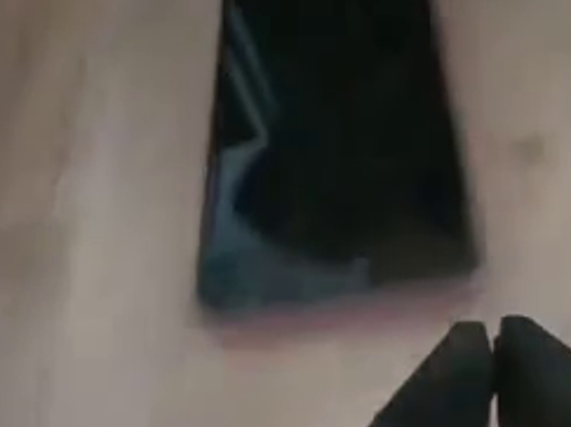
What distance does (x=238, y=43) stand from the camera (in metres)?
0.257

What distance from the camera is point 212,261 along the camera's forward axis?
202 mm

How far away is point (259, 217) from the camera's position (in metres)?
0.207

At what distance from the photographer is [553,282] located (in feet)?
0.577

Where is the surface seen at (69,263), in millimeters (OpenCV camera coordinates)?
(-57, 14, 220)

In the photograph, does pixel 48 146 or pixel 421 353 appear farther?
pixel 48 146

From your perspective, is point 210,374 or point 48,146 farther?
point 48,146

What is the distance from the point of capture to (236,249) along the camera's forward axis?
0.203 meters

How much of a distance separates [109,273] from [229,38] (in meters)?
0.092

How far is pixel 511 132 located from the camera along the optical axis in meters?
0.209

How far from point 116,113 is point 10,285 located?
6.5 cm

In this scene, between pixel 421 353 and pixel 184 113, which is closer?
pixel 421 353

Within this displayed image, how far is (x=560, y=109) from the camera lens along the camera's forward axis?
21.0 cm

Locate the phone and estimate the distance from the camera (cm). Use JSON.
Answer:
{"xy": [337, 120], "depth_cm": 22.2}

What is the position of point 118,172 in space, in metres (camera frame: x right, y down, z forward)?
(-0.048, -0.012, 0.239)

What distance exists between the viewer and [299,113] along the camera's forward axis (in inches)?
8.99

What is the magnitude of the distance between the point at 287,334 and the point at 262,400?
1.8 cm

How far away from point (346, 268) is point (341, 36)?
0.297 ft
